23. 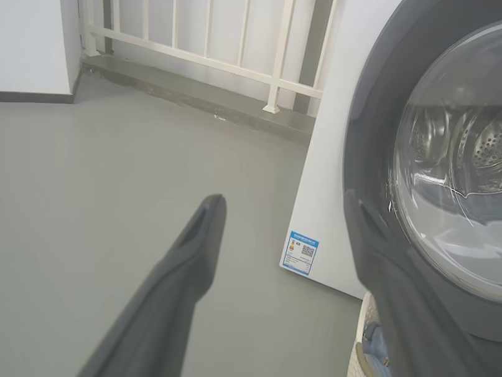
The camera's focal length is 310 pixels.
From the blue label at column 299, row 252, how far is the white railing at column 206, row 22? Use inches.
42.5

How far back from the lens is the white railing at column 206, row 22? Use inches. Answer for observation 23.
52.1

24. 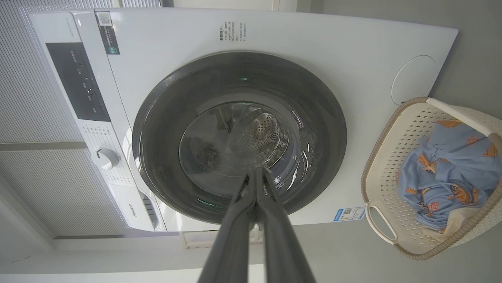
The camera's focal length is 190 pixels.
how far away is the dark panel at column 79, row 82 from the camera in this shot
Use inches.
13.5

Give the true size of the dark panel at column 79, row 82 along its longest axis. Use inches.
5.7

